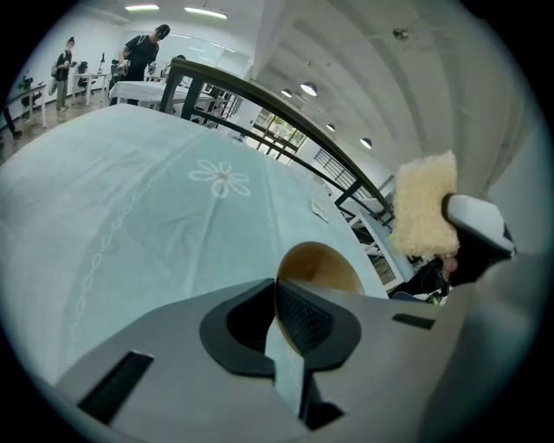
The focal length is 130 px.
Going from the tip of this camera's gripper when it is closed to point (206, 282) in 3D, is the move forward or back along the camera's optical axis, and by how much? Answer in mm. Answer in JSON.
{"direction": "forward", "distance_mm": 28}

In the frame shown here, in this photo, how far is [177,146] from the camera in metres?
0.277

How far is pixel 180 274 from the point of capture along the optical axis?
12.5cm

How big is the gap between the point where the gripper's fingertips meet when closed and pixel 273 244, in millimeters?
133

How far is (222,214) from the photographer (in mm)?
224

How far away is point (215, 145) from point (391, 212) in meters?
2.292

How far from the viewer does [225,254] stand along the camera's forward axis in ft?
0.580

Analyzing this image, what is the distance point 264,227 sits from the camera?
0.260 metres

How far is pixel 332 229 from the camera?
17.33 inches

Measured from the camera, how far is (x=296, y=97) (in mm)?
4469

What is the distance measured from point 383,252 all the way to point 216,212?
1.261m

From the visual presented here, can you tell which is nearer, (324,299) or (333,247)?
(324,299)

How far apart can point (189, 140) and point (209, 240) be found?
0.352m

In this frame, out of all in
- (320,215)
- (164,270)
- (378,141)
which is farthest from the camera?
(378,141)

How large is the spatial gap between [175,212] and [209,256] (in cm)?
8.8

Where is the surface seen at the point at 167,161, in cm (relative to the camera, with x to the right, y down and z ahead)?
(-23.5, -12.0, 22.4)

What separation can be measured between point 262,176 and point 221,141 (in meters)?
0.228

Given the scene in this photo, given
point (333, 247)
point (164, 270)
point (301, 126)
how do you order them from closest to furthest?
point (164, 270), point (333, 247), point (301, 126)

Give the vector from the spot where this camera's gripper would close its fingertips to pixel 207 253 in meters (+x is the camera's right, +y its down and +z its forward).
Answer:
(-0.100, -0.002, 0.053)

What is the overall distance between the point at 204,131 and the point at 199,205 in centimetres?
42.7

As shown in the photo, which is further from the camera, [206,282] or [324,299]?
[206,282]

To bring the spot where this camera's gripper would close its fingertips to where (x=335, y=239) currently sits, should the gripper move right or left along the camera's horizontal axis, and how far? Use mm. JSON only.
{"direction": "right", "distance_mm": 189}

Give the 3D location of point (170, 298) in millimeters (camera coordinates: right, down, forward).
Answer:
(-111, 88, 103)

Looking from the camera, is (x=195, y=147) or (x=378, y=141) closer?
(x=195, y=147)

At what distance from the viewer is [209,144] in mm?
376

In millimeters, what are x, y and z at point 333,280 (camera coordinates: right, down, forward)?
(68, 76, 136)

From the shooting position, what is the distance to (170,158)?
0.773 ft
